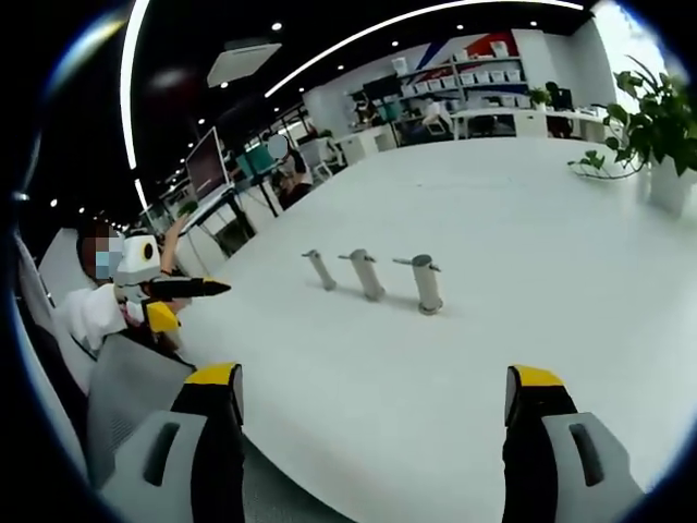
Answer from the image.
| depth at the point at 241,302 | 392 millimetres |
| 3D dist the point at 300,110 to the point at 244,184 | 4424 millimetres |
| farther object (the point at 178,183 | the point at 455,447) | the point at 178,183 |
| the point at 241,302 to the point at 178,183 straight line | 5789 millimetres |
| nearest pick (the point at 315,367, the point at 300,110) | the point at 315,367 |
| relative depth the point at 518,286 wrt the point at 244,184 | -1781 millimetres |
